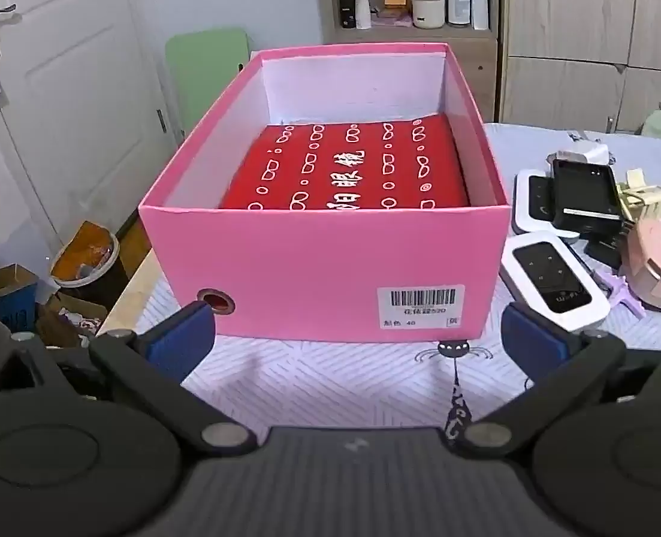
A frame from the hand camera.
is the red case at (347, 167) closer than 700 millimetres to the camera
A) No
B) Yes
B
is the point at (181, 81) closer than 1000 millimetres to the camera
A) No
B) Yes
A
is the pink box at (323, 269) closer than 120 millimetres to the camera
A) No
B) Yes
A
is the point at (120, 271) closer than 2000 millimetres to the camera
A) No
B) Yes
B
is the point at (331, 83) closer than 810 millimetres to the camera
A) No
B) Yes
B
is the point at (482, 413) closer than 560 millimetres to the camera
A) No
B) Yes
B
